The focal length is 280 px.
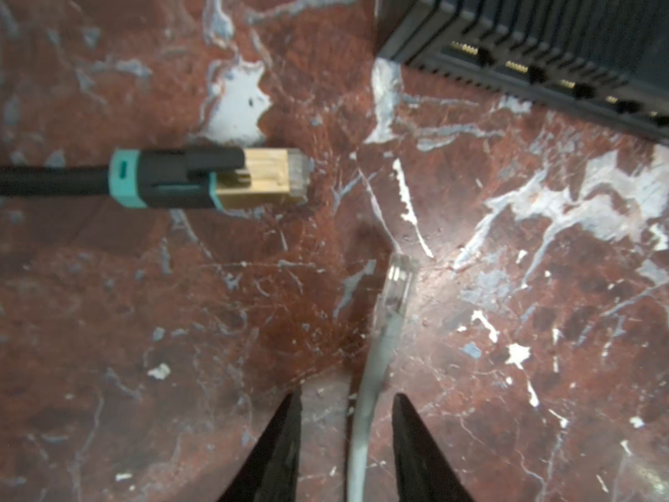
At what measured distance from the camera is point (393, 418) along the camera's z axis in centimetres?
9.0

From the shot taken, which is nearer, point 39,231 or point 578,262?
point 39,231

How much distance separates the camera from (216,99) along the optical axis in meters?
0.073

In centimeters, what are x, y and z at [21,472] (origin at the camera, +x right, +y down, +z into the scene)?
(-10.1, 6.7, 9.6)

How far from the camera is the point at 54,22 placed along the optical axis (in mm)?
66

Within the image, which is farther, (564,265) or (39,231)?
(564,265)

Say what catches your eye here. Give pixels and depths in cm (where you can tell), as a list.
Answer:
- marble bench [555,348]: 10.8 cm
- gold plug [268,175]: 7.0 cm
- grey cable [366,413]

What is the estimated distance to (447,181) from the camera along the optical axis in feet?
0.280

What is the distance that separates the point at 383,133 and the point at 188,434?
0.112 meters

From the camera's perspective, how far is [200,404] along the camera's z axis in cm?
9.7

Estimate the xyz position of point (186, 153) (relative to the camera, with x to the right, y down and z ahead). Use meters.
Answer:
(-0.034, -0.021, 0.066)

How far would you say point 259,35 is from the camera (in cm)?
7.0

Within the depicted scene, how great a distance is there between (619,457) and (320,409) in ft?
0.498

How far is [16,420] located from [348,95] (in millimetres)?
135

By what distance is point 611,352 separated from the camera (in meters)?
0.113

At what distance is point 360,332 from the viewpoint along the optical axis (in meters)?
0.096

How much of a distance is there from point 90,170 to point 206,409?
75 mm
